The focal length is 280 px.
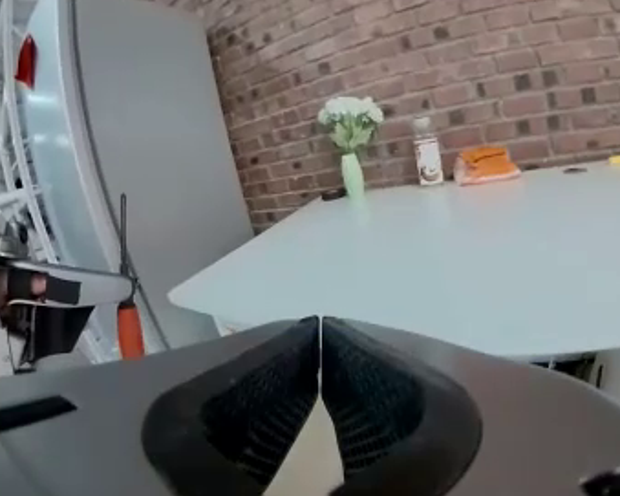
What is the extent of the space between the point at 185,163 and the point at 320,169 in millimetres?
436

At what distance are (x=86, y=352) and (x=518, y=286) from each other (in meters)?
1.484

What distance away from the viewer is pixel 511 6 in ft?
1.374

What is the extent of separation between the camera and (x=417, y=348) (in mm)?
87

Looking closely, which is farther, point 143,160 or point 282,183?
point 282,183

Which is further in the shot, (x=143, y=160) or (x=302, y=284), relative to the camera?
(x=143, y=160)

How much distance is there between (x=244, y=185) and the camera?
109.0cm

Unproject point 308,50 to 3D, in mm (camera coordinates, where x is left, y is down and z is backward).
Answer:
(11, -610, -719)

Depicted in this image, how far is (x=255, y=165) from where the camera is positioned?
101.6 cm

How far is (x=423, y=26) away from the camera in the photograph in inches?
21.51

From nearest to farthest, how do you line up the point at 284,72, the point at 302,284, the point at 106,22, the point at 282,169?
the point at 302,284, the point at 106,22, the point at 284,72, the point at 282,169

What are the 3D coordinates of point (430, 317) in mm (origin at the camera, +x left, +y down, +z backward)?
(-118, 72, -263)

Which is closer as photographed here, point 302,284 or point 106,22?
point 302,284

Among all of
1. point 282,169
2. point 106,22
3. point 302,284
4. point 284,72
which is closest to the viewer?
point 302,284

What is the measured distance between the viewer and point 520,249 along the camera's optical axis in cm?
30.9

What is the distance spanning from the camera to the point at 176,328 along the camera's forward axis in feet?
2.546

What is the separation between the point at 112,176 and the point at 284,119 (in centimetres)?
56.2

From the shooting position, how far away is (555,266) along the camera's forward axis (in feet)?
0.835

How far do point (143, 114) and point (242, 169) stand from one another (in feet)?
1.499

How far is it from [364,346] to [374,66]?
0.801 meters

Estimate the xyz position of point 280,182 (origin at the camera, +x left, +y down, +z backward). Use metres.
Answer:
(0.110, -0.240, -0.992)

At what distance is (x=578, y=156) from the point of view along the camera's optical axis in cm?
51.0

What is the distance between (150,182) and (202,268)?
308 mm
